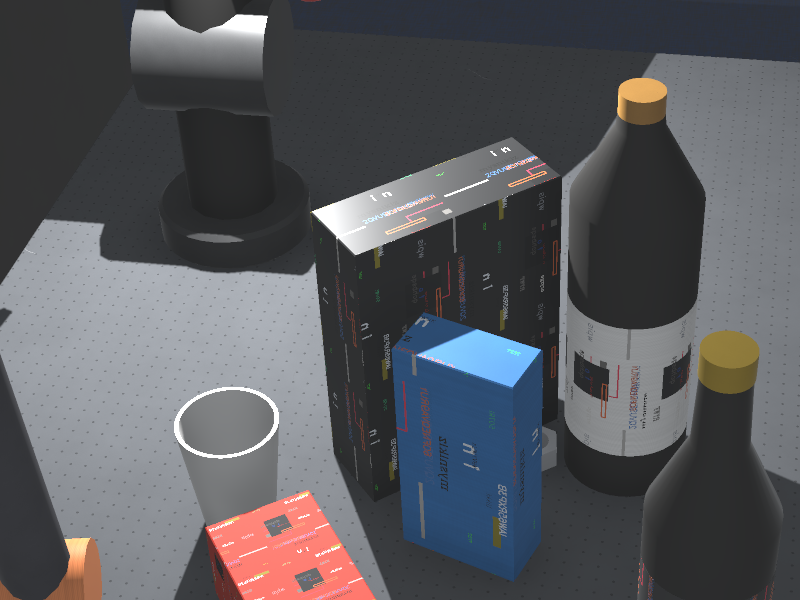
[request] Camera-wise, the cup seen at <227, 434> or point <593, 66>, which is closer?
[reply] The cup seen at <227, 434>
[request] please estimate depth for the bottle seen at <631, 298>
Roughly is fine.
[reply] About 42 inches
[request] For this image, determine the depth of point <69, 161>. Roughly is fine.
[reply] About 66 inches
[request] I'm trying to tell which is farther from the camera, point <381, 454> or point <32, 188>.
[reply] Point <32, 188>
[request] Camera distance of the box seen at <469, 443>? Roughly is fine.
[reply] About 41 inches
[request] i need the depth for point <230, 25>
Roughly is fine.
[reply] About 51 inches
